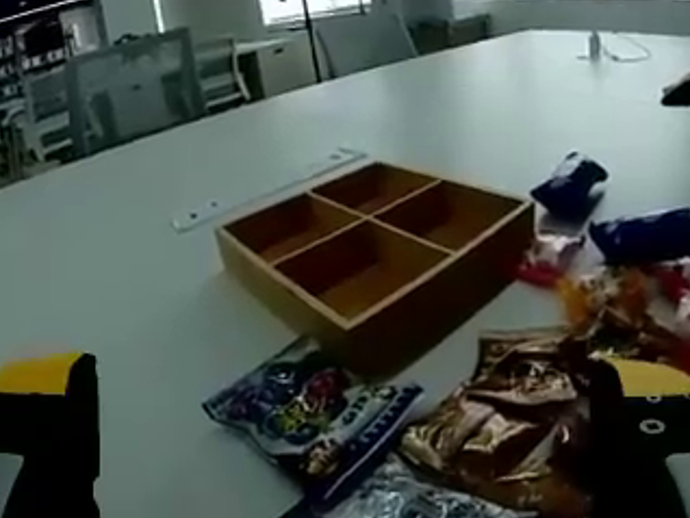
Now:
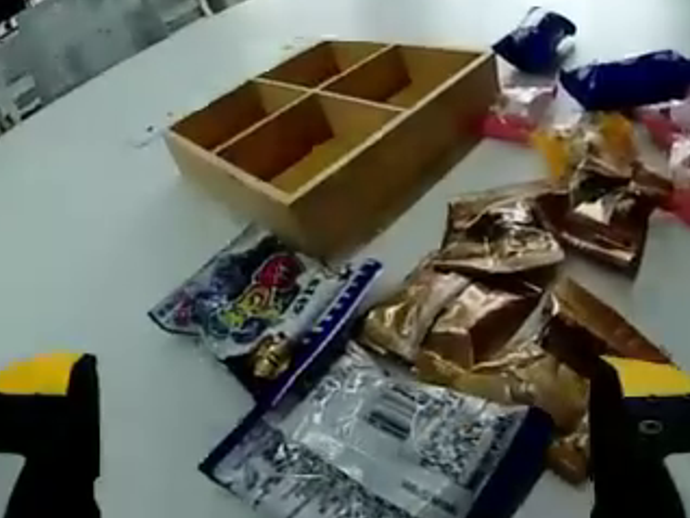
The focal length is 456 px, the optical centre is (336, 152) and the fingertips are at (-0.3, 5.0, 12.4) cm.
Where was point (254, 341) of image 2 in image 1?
[307, 444]
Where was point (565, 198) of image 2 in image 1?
[582, 344]
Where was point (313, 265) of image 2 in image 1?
[359, 382]
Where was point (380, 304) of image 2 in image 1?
[418, 422]
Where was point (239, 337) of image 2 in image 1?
[293, 438]
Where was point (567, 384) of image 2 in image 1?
[569, 498]
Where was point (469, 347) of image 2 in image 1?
[492, 464]
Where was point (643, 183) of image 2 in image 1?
[651, 334]
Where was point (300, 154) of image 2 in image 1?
[348, 274]
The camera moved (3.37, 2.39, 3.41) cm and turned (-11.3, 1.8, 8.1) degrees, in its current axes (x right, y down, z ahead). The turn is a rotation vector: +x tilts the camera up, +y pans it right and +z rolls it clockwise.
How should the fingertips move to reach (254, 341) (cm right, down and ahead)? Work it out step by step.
Same point in image 1: (307, 444)
Lens distortion: too large to triangulate
Depth ≈ 19.1 cm
Right of the camera ≈ -3.7 cm
Down from the camera ≈ 8.6 cm
Offset = (right, down, depth) - fingertips = (-3.7, 8.6, 19.1) - (-0.3, 5.0, 12.4) = (-3.4, 3.6, 6.7) cm
Between the fingers? no
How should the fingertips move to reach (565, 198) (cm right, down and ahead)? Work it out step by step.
Same point in image 1: (582, 344)
Lens distortion: too large to triangulate
Depth ≈ 21.7 cm
Right of the camera ≈ 12.0 cm
Down from the camera ≈ 2.4 cm
Offset = (right, down, depth) - fingertips = (12.0, 2.4, 21.7) - (-0.3, 5.0, 12.4) = (12.3, -2.6, 9.3) cm
Between the fingers? no
